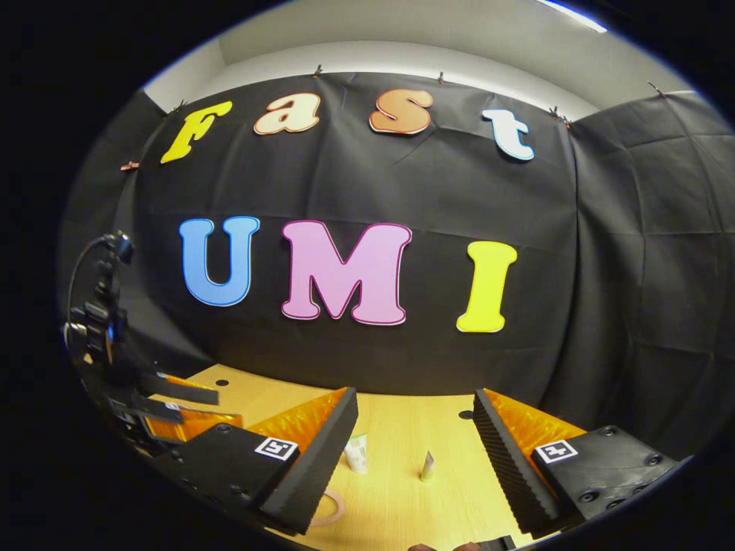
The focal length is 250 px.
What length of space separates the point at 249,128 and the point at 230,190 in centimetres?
27.2

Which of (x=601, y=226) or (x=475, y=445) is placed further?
(x=601, y=226)

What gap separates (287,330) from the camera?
69.0cm

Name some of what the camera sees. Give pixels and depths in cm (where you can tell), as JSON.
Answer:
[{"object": "pale tube", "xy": [357, 453], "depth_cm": 35.1}, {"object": "pink handle", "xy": [329, 506]}, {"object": "slim tube", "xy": [427, 465], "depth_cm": 32.5}]

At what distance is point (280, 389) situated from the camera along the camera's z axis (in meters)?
0.745

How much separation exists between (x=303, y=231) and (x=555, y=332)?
2.935 ft

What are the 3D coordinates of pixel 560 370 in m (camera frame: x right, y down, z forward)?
(0.687, 0.405, 0.625)

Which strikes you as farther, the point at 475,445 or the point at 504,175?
the point at 504,175

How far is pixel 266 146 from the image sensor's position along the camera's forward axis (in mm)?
644

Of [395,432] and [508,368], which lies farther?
[508,368]

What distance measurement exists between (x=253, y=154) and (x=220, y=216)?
0.248 m

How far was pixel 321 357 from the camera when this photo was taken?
70.0cm

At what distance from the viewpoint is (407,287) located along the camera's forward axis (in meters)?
0.651

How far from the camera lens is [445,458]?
1.311 feet

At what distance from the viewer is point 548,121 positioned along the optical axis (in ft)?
2.059

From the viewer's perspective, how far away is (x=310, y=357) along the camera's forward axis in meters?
0.705

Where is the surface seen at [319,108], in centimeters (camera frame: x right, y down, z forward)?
(-20.1, -63.8, 63.6)

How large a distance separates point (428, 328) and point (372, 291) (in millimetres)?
197
